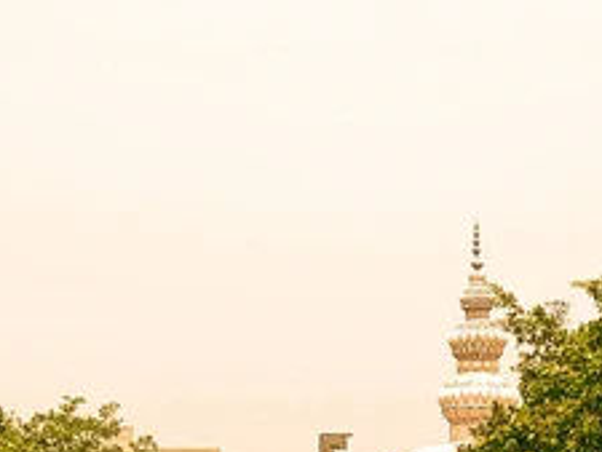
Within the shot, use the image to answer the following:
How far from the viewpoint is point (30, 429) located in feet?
175

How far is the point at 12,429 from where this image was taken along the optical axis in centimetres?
4987

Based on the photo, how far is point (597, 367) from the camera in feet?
68.0

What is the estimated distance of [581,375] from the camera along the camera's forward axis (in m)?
20.8

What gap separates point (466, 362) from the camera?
5110cm

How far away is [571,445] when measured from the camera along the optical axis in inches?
806

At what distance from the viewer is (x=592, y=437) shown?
2043 cm

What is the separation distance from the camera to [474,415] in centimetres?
4929

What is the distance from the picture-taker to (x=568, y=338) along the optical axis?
22.4 m
